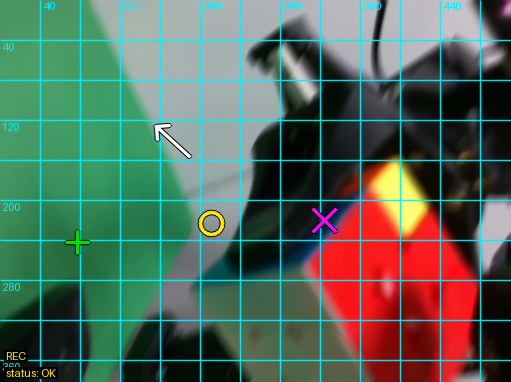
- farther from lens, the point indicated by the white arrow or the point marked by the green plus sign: The point indicated by the white arrow.
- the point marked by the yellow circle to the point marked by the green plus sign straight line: 304 mm.
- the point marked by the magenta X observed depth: 140 mm.
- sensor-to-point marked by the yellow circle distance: 752 mm.
